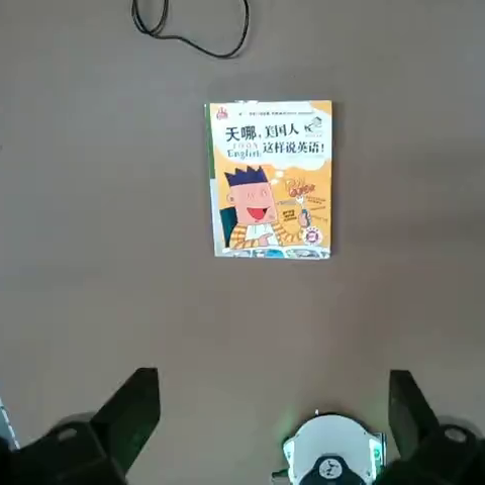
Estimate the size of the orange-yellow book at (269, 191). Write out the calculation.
Real size ≈ 23.1 cm
Edge pixels: (269, 102), (269, 256)
Size in pixels = 256 - 102 = 154 px
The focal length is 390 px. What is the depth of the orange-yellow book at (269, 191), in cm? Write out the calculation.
Depth = focal length * real size / size in pixels = 390 * 23.1 / 154 = 58.5 cm
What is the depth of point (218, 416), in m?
0.771
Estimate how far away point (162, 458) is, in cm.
81.8
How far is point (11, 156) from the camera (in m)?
0.635
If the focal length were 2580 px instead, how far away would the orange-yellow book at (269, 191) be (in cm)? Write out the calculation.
Depth = focal length * real size / size in pixels = 2580 * 23.1 / 154 = 387.0 cm
